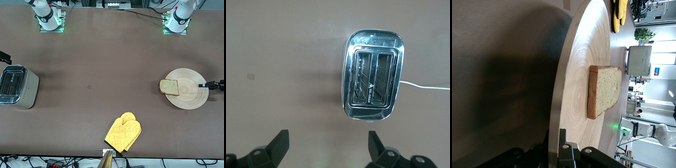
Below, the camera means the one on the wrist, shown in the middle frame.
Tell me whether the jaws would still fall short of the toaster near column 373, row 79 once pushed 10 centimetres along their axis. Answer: Yes
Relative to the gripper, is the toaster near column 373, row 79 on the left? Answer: No
